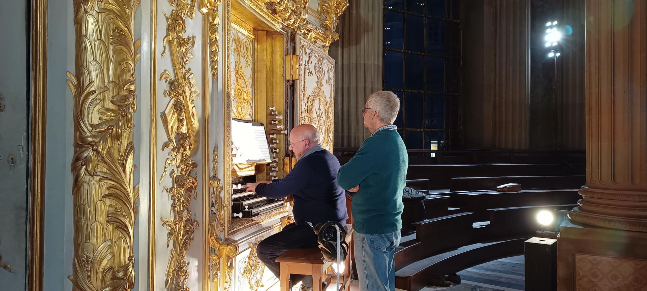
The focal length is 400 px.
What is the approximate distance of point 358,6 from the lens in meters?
7.03

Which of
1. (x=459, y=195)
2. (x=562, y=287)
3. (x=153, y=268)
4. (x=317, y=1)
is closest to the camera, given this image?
(x=153, y=268)

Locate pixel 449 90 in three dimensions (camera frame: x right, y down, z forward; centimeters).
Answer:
(289, -127, 923)

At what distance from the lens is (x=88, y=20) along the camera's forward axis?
1.36m

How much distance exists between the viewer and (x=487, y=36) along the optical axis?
28.8 ft

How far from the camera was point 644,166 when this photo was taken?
2.86 m

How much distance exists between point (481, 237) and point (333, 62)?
335cm

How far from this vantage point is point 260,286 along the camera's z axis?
117 inches

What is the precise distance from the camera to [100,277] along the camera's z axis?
1420 millimetres

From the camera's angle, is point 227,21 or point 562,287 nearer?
point 227,21

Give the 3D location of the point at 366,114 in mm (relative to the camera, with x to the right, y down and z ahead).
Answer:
(233, -171, 2193)

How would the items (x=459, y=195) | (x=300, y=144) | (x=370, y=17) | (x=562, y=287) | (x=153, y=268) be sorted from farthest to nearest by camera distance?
1. (x=370, y=17)
2. (x=459, y=195)
3. (x=562, y=287)
4. (x=300, y=144)
5. (x=153, y=268)

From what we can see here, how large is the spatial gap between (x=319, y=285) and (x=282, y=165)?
137 centimetres

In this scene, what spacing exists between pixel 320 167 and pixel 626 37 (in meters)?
2.48

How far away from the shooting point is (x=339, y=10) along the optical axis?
414 cm

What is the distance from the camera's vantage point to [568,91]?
867 cm

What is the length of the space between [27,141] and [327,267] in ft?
5.44

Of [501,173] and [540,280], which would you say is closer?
[540,280]

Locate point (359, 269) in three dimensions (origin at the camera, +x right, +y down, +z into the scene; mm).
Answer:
(194, 670, 2164)

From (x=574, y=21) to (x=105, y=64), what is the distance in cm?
978

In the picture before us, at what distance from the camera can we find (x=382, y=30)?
7988 mm

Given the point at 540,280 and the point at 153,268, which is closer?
the point at 153,268

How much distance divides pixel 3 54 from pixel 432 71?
8638 mm
